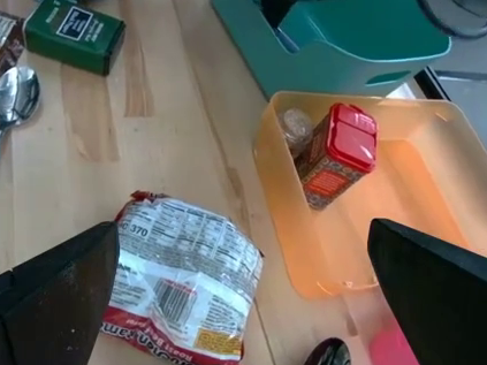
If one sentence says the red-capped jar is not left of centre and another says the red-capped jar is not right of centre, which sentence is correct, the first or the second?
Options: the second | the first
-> the first
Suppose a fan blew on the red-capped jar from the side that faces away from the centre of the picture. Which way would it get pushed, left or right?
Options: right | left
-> left
